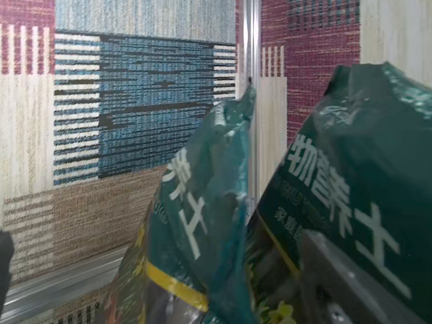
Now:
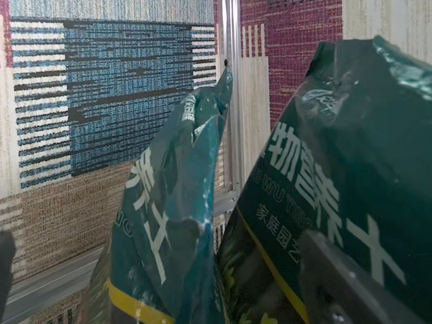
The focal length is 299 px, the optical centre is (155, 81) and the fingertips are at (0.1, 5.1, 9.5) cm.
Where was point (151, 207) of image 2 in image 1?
[187, 196]
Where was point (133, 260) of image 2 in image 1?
[168, 242]
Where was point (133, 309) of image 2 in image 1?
[167, 284]
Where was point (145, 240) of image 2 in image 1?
[180, 225]
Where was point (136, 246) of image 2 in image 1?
[171, 230]
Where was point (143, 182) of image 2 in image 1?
[179, 176]
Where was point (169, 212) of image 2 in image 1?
[206, 196]
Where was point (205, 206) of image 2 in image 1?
[242, 185]
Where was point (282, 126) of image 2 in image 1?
[301, 137]
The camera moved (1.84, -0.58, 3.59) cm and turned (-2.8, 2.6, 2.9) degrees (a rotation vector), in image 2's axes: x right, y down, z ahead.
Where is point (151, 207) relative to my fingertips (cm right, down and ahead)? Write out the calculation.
In image 1: (187, 196)
Lens distortion: small
Without the rotation = (187, 196) rotated by (2.8, -2.6, -2.9) degrees = (178, 178)
Shift in y = 178 - 207 = -29 px
Pixels from centre = 178 - 81 = 97 px
Depth = (focal length * move down - pixels from centre * move ahead) / shift = (299 * (-0.58) - 97 * 3.59) / (-29) = (-173.42 - 348.23) / (-29) = -521.65 / (-29) = 18.0 cm
Right of the camera: about -0.3 cm
Down from the camera: about 7.1 cm
From the fingertips = (right, down, depth) - fingertips = (-0.3, 7.1, 18.0) - (0.1, 5.1, 9.5) = (-0.4, 2.0, 8.5) cm
Between the fingers? no
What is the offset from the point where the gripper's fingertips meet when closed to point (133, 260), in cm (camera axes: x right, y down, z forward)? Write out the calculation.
In image 1: (168, 242)
Lens distortion: small
Without the rotation = (168, 242) rotated by (2.8, -2.6, -2.9) degrees = (162, 223)
Shift in y = 223 - 260 = -37 px
Pixels from centre = 223 - 81 = 142 px
Depth = (focal length * move down - pixels from centre * move ahead) / shift = (299 * (-0.58) - 142 * 3.59) / (-37) = (-173.42 - 509.78) / (-37) = -683.2 / (-37) = 18.5 cm
Right of the camera: about -1.4 cm
Down from the camera: about 10.3 cm
From the fingertips = (right, down, depth) - fingertips = (-1.4, 10.3, 18.5) - (0.1, 5.1, 9.5) = (-1.5, 5.2, 9.0) cm
Between the fingers? no
